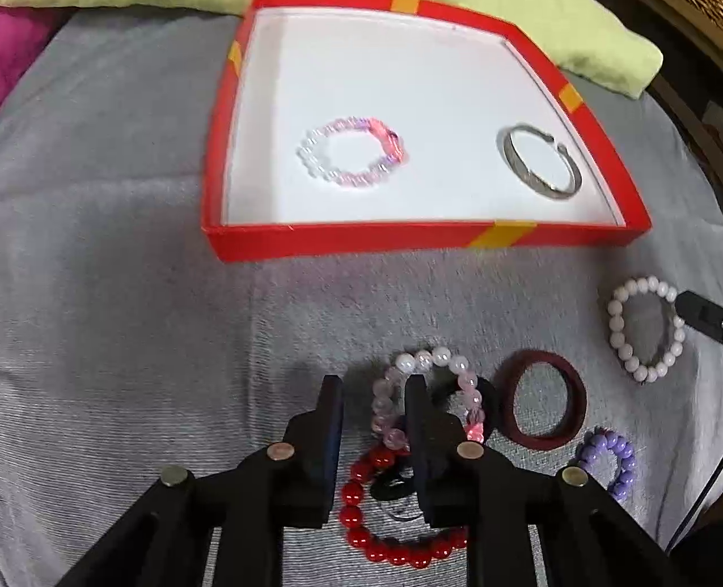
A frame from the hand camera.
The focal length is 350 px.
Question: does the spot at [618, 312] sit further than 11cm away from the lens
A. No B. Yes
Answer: B

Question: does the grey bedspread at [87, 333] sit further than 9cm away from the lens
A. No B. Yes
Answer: B

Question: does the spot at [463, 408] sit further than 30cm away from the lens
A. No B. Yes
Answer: A

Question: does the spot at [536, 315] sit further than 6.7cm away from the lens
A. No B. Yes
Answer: B

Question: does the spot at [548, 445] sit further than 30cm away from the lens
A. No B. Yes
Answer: A

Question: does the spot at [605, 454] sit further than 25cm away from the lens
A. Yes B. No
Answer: B

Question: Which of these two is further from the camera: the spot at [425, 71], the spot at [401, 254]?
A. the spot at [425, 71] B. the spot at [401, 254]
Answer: A

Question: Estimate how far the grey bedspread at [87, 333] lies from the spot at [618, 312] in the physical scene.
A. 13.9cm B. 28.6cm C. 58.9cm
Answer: B

